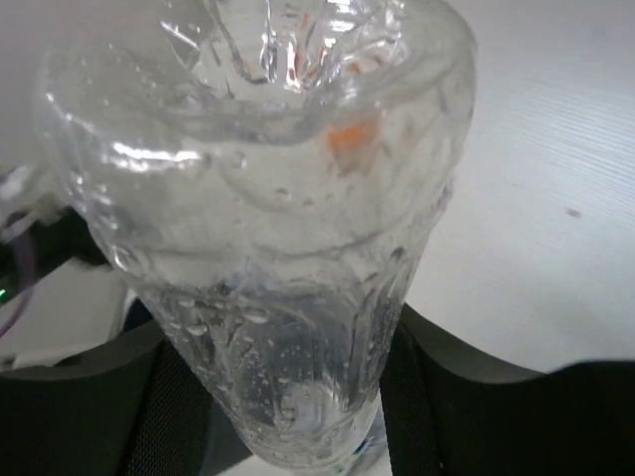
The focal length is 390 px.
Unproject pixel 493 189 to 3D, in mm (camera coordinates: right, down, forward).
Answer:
(187, -51, 419)

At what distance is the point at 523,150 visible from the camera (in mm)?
402

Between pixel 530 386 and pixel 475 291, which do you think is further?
pixel 475 291

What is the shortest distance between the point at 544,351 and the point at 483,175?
0.620 ft

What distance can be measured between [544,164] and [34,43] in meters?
0.781

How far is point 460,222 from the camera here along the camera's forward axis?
0.439 m

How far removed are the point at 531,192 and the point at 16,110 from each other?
809 millimetres

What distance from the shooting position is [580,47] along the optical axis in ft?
1.227

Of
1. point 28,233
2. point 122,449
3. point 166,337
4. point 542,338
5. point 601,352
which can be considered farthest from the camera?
point 28,233

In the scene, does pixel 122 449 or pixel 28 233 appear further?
pixel 28 233

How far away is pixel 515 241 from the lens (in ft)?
1.314

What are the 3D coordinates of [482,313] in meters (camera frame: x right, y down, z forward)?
(0.176, 0.081, 0.417)

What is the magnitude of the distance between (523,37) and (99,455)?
1.616 feet

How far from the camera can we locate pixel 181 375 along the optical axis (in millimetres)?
92

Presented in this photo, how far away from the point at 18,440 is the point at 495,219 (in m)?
0.434

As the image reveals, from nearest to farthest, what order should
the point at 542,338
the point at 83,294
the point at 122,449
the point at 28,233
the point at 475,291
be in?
1. the point at 122,449
2. the point at 542,338
3. the point at 475,291
4. the point at 28,233
5. the point at 83,294

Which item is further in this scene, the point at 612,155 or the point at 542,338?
the point at 542,338

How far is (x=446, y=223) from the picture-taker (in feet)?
1.480

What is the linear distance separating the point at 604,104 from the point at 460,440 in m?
0.413

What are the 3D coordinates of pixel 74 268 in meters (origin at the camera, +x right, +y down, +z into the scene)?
(-0.558, 0.069, 0.894)

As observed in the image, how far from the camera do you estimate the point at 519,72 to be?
1.344ft

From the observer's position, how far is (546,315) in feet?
1.234

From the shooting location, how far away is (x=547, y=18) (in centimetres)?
39.5
